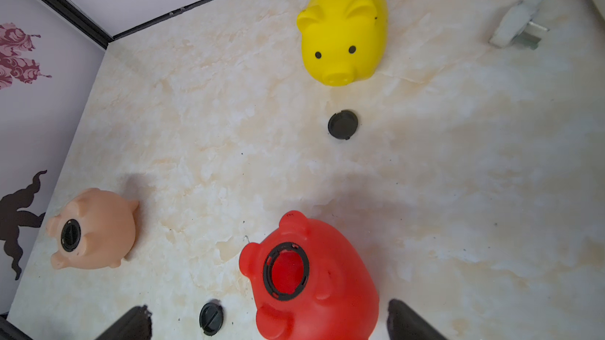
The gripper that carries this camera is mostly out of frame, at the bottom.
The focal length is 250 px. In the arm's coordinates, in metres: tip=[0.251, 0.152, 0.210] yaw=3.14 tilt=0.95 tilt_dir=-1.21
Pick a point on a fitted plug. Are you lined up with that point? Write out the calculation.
Fitted plug: at (71, 234)
Spot straight below the gripper: (330, 306)
Gap right in the picture ≈ -0.372 m
Gap up in the picture ≈ 0.077 m
Picture right, in the arm's axes = (cos(yaw), sin(yaw)) = (cos(3.14), sin(3.14)) = (-1.000, 0.002)
Picture up, in the arm's axes = (-sin(yaw), cos(yaw)) = (-0.002, -1.000)
Move = gap right × picture right + gap up × picture up = -0.372 × (-1.000, 0.002) + 0.077 × (-0.002, -1.000) = (0.372, -0.078) m
Target = tip + move = (0.251, 0.152) + (0.372, -0.078) = (0.623, 0.074) m
Distance to move = √(0.372² + (-0.078)²) = 0.380 m
Lined up (within 0.02 m)? 0.380 ≥ 0.02, so no
